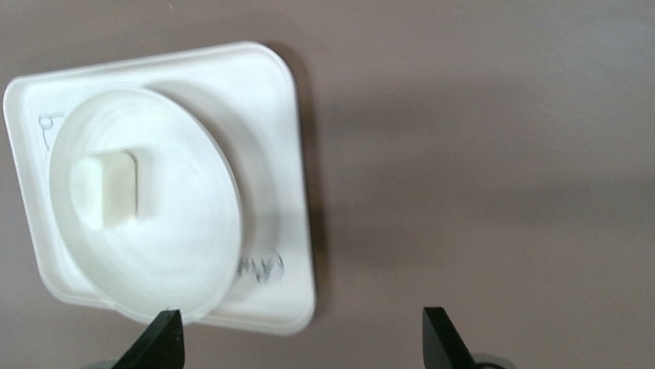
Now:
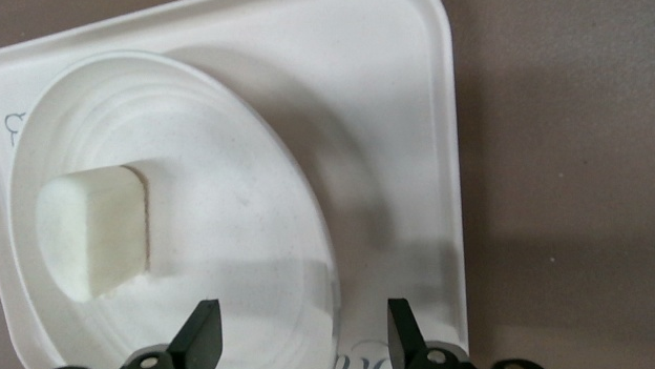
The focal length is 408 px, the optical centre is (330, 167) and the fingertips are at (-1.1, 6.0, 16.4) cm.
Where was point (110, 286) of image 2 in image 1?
[113, 222]
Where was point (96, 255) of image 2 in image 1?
[106, 202]
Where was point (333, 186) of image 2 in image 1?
[243, 165]
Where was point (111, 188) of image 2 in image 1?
[117, 164]
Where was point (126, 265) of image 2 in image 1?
[124, 209]
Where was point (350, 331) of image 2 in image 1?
[253, 244]
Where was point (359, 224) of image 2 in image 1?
[257, 185]
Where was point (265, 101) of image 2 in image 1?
[205, 115]
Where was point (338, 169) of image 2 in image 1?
[246, 154]
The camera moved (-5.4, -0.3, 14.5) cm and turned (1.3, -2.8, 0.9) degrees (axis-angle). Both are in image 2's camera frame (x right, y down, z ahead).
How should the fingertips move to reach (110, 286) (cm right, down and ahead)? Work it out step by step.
Match in image 1: (113, 222)
Lens distortion: small
Without the rotation = (113, 222) rotated by (-1.3, 2.8, -0.9) degrees = (138, 233)
Disparity in y = 233 - 286 = -53 px
Pixels from centre = 233 - 167 = 66 px
Depth = (focal length · move down - pixels from centre · move ahead) / disparity = (408 · (-0.3) - 66 · 14.5) / (-53) = (-122.4 - 957) / (-53) = -1079.4 / (-53) = 20.4 cm
Right of the camera = (x - centre x) · depth / focal length = (110 - 330) · 20.4 / 408 = -11.0 cm
Down from the camera = (y - centre y) · depth / focal length = (286 - 167) · 20.4 / 408 = 6.0 cm
Offset = (right, down, depth) - fingertips = (-11.0, 6.0, 20.4) - (-1.1, 6.0, 16.4) = (-9.9, 0.0, 4.0) cm
Is that point where the fingertips would close? no
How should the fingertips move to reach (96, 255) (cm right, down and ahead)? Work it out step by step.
Match in image 1: (106, 202)
Lens distortion: small
Without the rotation = (106, 202) rotated by (-1.3, 2.8, -0.9) degrees = (131, 214)
Disparity in y = 214 - 255 = -41 px
Pixels from centre = 214 - 167 = 47 px
Depth = (focal length · move down - pixels from centre · move ahead) / disparity = (408 · (-0.3) - 47 · 14.5) / (-41) = (-122.4 - 681.5) / (-41) = -803.9 / (-41) = 19.6 cm
Right of the camera ≈ -11.4 cm
Down from the camera ≈ 4.3 cm
Offset = (right, down, depth) - fingertips = (-11.4, 4.3, 19.6) - (-1.1, 6.0, 16.4) = (-10.3, -1.7, 3.2) cm
Is that point where the fingertips would close? no
